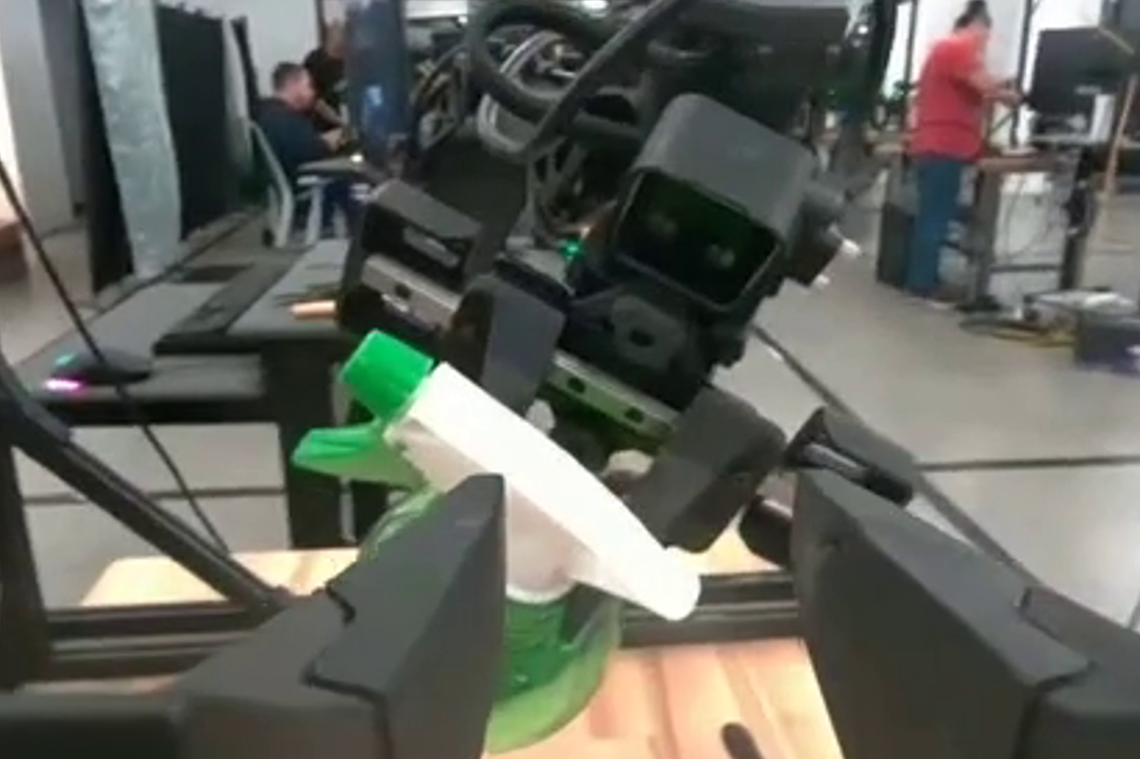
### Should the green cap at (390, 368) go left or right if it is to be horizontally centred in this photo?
Right

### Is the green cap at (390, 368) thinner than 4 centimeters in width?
Yep

